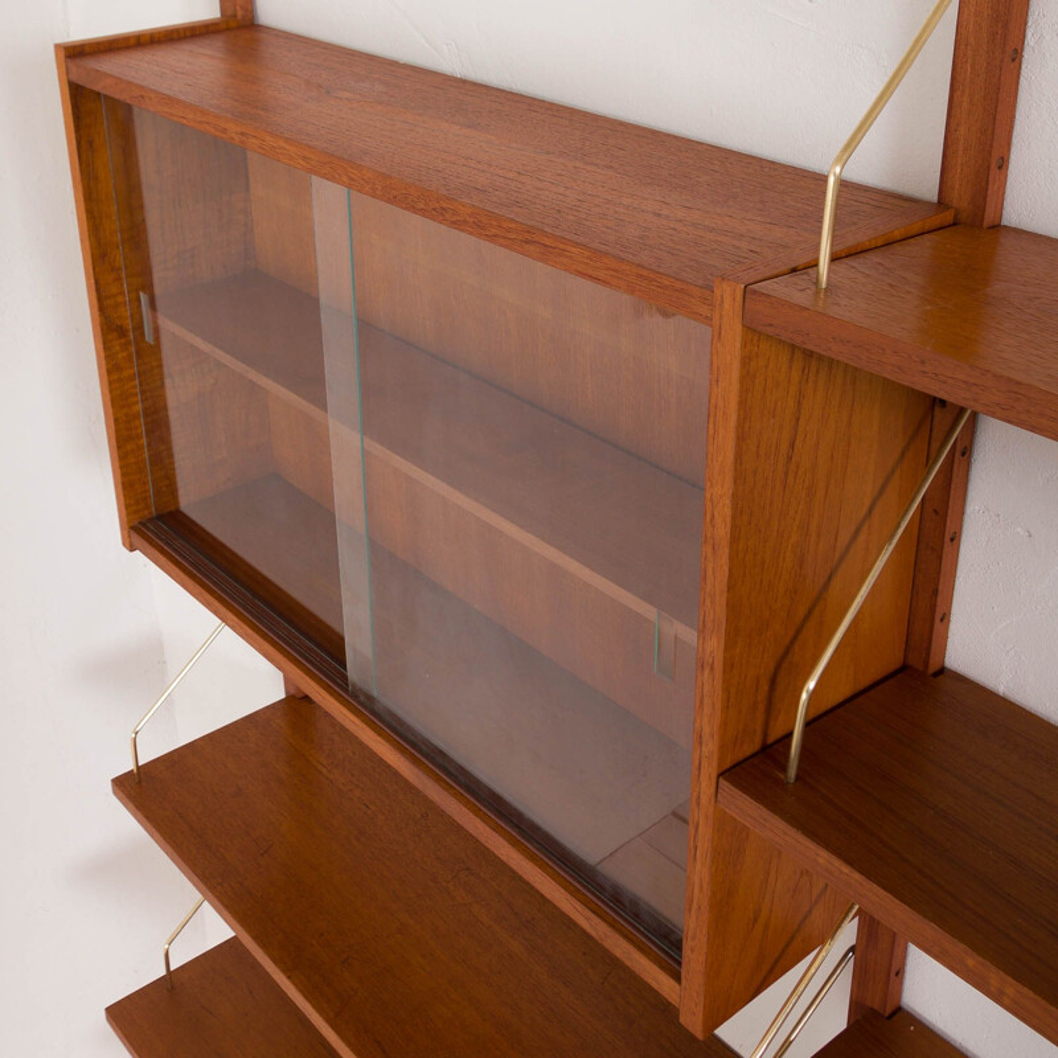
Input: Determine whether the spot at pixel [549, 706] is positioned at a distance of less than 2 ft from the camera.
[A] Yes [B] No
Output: B
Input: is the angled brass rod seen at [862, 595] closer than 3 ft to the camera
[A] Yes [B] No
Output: B
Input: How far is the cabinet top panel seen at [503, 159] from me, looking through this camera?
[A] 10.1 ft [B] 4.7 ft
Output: B
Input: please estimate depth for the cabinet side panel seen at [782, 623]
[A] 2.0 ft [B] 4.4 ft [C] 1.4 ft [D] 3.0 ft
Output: B
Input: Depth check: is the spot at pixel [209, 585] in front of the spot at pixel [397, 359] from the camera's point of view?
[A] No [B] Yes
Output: A
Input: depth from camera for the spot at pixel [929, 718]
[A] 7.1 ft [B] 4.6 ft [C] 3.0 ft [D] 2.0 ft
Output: B
